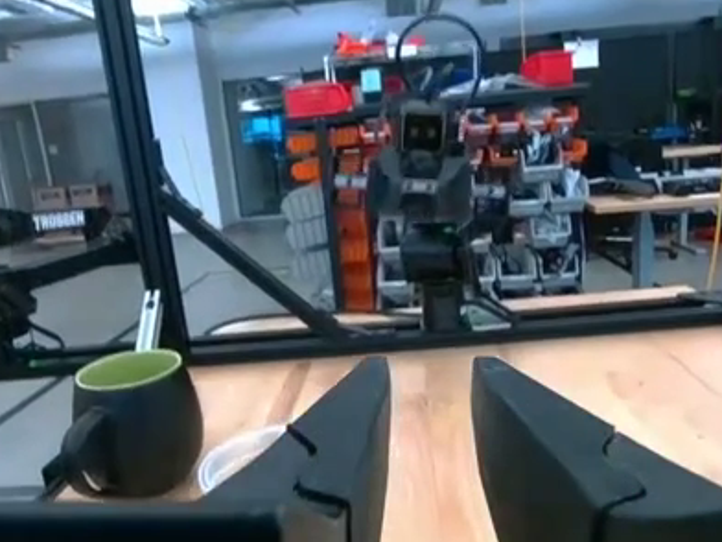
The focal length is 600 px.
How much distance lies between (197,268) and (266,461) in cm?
453.3

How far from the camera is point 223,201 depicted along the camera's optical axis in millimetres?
5310

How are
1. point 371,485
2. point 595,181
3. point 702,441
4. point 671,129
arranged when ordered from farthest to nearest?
point 671,129 → point 595,181 → point 702,441 → point 371,485

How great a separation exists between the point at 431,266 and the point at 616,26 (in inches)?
185.50

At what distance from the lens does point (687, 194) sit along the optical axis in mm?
2282

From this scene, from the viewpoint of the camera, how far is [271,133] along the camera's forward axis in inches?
205.26

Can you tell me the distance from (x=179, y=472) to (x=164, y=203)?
356mm

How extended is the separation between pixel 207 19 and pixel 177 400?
17.407 ft

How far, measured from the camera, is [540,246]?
2.34 metres

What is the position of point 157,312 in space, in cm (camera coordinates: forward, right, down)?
(73.7, -25.2, 5.1)

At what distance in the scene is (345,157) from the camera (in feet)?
8.64

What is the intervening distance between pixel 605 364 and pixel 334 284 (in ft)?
6.91

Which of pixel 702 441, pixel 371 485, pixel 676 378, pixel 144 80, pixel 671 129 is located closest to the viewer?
pixel 371 485

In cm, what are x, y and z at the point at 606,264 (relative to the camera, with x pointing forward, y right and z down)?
(376.4, 157.1, -4.1)

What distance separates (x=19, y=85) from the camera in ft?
16.74

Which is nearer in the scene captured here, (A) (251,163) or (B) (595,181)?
(B) (595,181)

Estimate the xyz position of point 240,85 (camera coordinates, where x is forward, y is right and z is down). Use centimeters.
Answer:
(518.9, -104.7, -160.8)

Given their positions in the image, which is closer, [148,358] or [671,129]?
[148,358]

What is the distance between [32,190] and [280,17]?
2.64 metres

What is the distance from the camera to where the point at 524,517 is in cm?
7.8

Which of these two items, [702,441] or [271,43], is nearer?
[702,441]

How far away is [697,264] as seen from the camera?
144.56 inches

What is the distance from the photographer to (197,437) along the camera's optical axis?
1.682 ft
